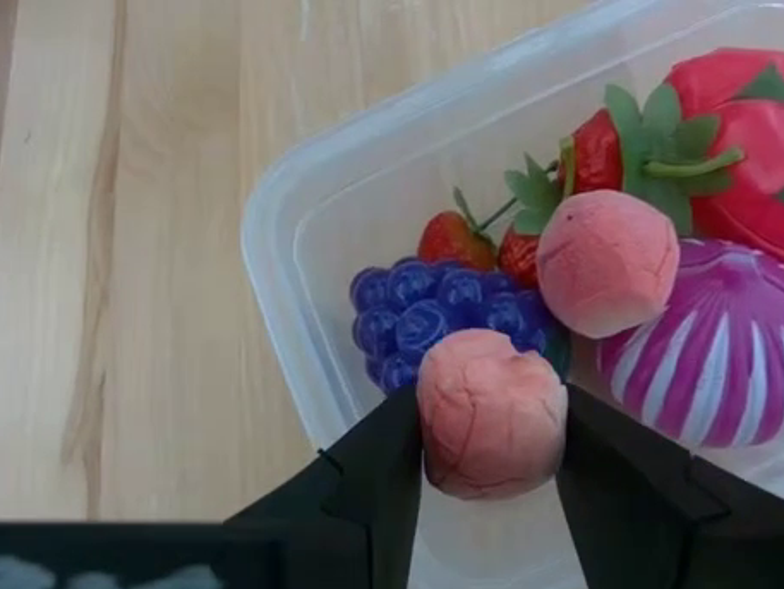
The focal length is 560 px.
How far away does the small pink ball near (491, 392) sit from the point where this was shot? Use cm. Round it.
9 cm
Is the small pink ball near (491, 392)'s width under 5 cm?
yes
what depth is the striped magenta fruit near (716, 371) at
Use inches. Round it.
5 in
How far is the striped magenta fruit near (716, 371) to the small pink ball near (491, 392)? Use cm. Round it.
6 cm
